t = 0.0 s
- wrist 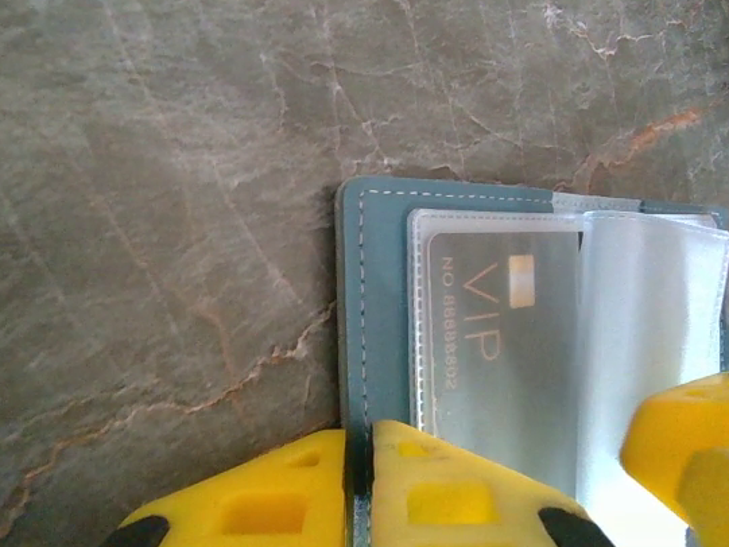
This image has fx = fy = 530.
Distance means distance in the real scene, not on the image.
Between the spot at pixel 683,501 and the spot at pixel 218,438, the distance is three inches.
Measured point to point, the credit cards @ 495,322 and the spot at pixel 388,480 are two inches apart.
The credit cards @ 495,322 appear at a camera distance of four inches.
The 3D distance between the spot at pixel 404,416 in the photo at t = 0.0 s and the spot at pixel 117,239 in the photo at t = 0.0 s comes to two inches.
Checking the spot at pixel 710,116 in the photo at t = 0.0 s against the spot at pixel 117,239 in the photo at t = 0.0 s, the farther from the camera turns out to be the spot at pixel 710,116 in the photo at t = 0.0 s.
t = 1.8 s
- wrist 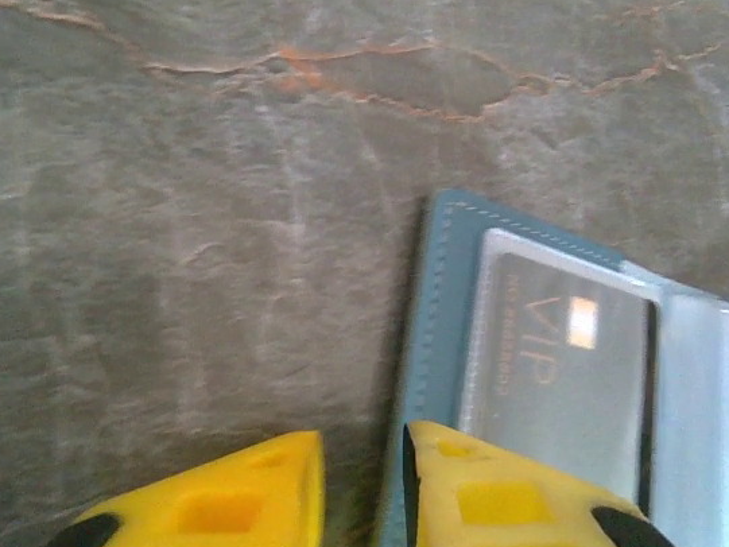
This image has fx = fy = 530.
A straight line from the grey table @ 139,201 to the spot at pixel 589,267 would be four inches long.
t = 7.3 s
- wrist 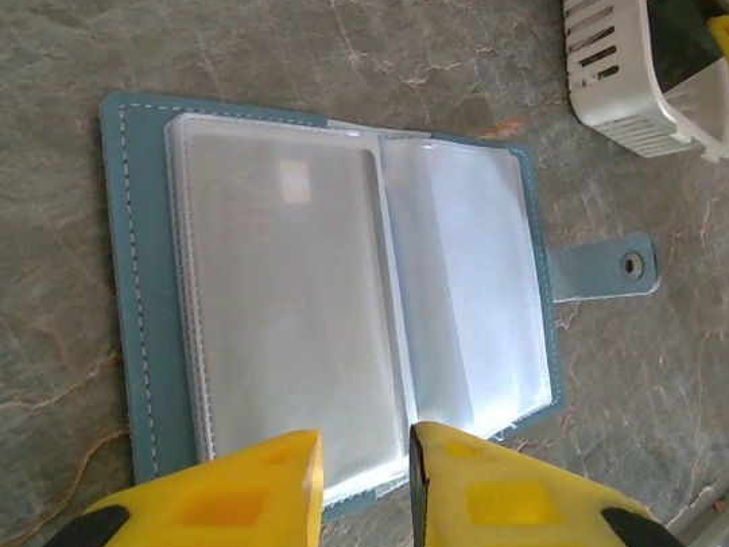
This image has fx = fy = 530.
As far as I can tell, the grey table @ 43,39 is four inches from the camera.
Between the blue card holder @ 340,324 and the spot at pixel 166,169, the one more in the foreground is the spot at pixel 166,169.
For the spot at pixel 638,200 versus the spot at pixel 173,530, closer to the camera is the spot at pixel 173,530.
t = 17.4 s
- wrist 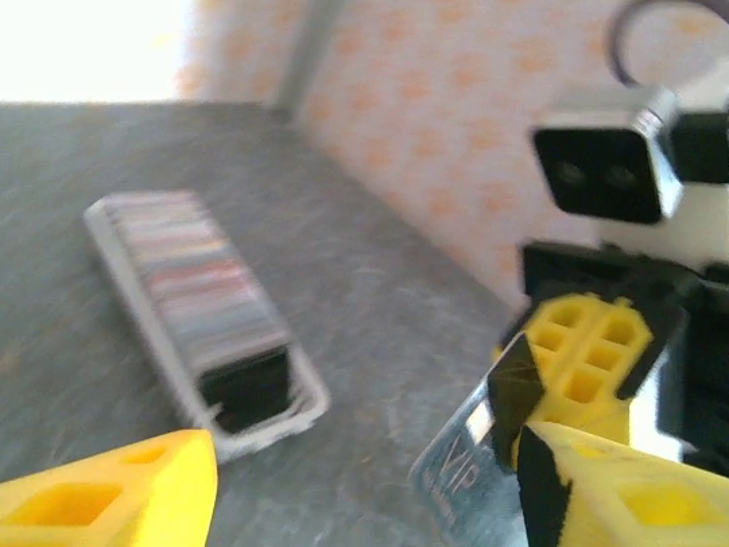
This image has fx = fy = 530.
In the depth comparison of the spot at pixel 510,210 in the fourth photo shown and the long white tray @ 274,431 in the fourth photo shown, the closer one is the long white tray @ 274,431 in the fourth photo shown.
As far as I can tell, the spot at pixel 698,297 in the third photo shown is thirteen inches from the camera.
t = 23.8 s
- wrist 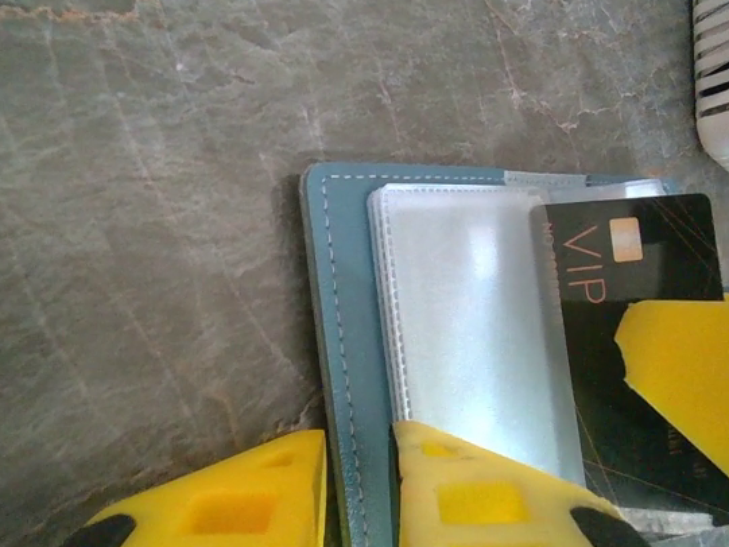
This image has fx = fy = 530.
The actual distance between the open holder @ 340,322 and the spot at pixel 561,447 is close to three inches.
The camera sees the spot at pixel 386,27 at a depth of five inches.
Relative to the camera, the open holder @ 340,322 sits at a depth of four inches.
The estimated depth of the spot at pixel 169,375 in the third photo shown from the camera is four inches.
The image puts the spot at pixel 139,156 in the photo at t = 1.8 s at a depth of three inches.
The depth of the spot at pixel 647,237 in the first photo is six inches.
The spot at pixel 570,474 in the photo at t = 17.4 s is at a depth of three inches.
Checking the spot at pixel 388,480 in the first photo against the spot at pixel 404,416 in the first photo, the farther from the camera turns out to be the spot at pixel 404,416 in the first photo.
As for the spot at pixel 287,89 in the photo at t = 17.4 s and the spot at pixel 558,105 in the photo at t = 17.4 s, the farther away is the spot at pixel 287,89 in the photo at t = 17.4 s.
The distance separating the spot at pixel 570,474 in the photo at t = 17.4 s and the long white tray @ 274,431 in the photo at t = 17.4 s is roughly thirteen inches.
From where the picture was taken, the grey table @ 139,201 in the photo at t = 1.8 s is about three inches away.
